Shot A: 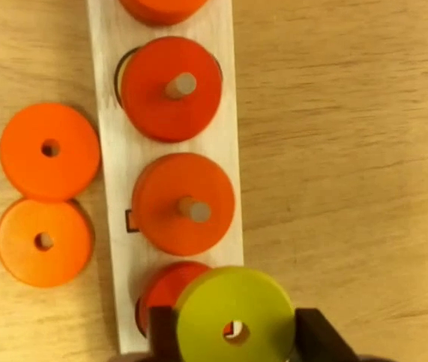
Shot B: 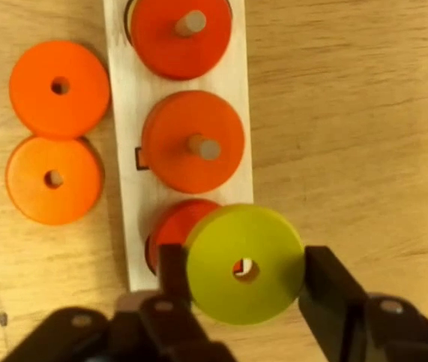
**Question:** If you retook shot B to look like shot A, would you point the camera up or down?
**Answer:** Up

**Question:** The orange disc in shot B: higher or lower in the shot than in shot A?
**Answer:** Higher

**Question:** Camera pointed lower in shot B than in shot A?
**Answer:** Yes

